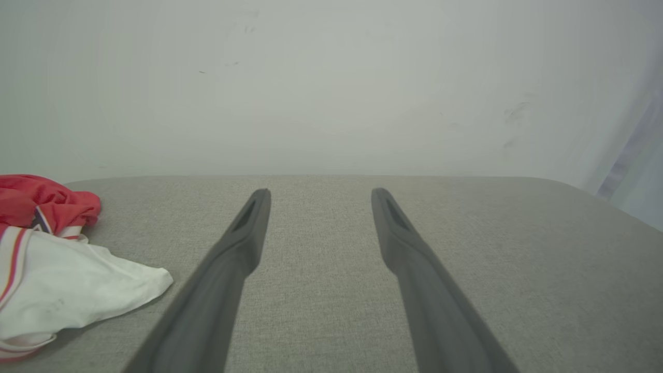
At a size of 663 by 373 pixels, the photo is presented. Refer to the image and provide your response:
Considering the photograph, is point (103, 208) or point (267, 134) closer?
point (103, 208)

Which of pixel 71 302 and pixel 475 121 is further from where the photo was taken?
pixel 475 121

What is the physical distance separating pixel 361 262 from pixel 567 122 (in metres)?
0.908

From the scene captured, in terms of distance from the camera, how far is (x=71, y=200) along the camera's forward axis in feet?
0.990

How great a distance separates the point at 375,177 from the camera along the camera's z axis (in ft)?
1.616

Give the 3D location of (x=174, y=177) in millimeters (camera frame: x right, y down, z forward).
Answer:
(-282, 1, 454)

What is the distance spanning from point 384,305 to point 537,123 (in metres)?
0.832

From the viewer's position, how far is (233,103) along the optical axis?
0.589m

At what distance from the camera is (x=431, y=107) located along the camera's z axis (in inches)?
26.56

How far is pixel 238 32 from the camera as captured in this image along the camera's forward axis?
529 mm

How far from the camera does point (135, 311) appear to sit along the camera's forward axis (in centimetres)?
21.2

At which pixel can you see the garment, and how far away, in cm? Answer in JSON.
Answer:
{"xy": [57, 270], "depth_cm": 20.4}

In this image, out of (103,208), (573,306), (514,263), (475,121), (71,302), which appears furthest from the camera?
(475,121)

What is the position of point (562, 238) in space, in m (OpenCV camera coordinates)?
(0.334, 0.089, 0.352)

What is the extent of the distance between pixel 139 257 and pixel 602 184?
1.422 m

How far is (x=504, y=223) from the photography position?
0.374 meters

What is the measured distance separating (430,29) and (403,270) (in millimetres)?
671

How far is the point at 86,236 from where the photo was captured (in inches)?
11.41
